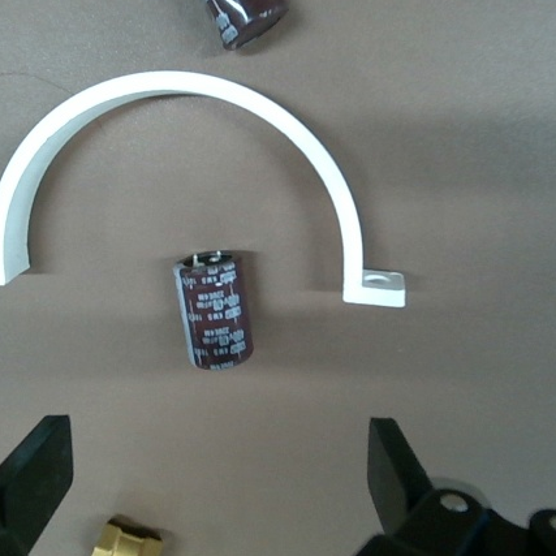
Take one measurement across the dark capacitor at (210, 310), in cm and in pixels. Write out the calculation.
Real span ≈ 2.8 cm
Edges: (181, 315), (247, 305)
Span in pixels = √((247 − 181)² + (315 − 305)²) = 67 px
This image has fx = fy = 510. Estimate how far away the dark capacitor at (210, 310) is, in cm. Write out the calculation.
Depth = focal length × real span / span in pixels = 510 × 2.8 / 67 = 21.3 cm
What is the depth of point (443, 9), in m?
0.201
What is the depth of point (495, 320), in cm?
23.5
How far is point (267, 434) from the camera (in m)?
0.259
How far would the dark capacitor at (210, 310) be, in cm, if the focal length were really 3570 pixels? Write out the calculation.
Depth = focal length × real span / span in pixels = 3570 × 2.8 / 67 = 149.2 cm
